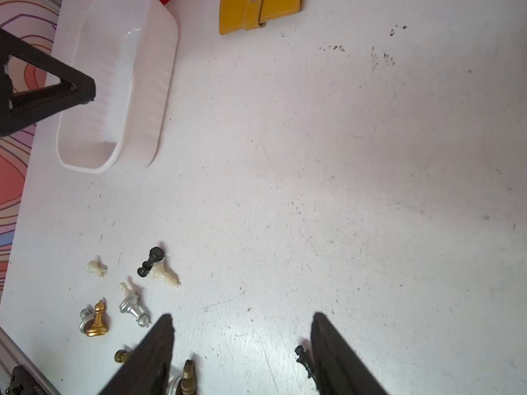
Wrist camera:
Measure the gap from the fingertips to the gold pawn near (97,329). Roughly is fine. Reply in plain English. Measured at the fingertips, my distance to the gold pawn near (97,329) is 348 mm.
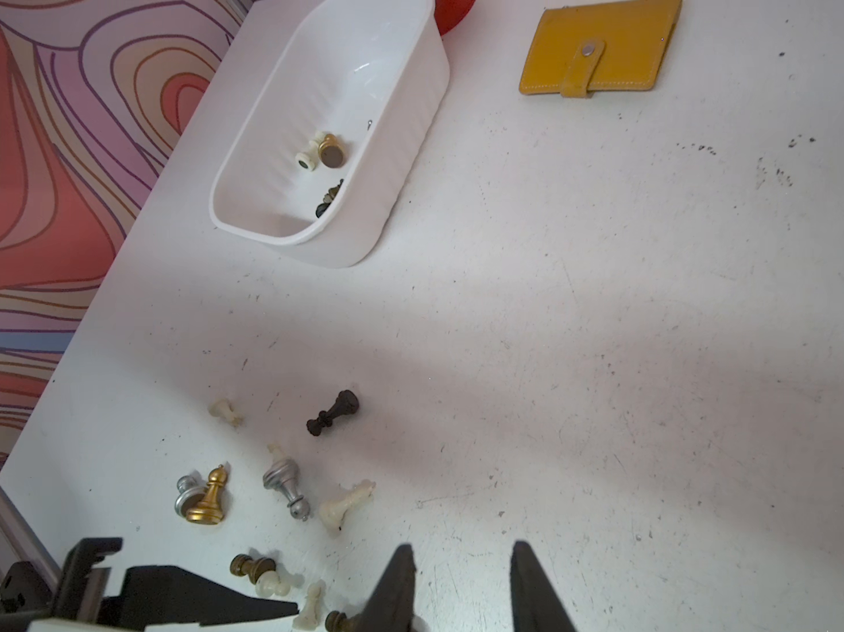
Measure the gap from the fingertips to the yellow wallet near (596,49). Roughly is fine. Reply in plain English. Measured at the fingertips, my distance to the yellow wallet near (596,49) is 346 mm.
